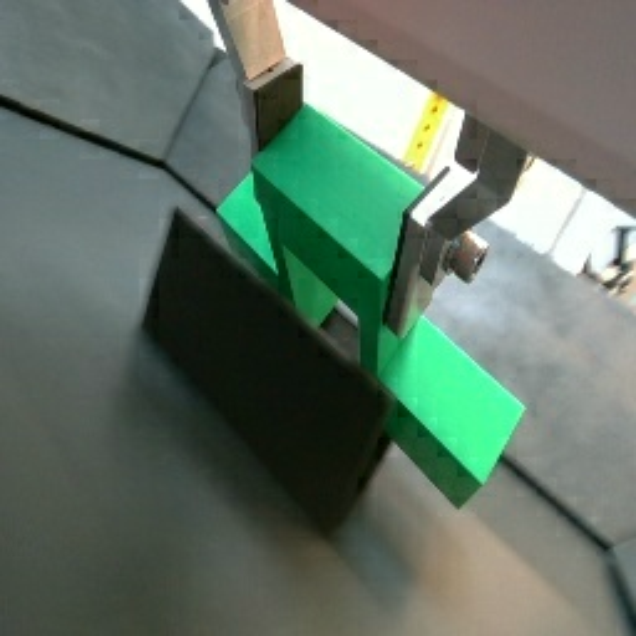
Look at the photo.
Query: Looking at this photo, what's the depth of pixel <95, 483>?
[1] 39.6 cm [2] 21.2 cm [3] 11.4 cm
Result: [3] 11.4 cm
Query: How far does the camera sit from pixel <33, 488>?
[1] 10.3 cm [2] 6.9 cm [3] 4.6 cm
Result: [1] 10.3 cm
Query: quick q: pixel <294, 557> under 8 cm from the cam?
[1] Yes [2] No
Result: [2] No
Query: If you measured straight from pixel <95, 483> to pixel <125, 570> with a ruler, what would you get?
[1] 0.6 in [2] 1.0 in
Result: [2] 1.0 in
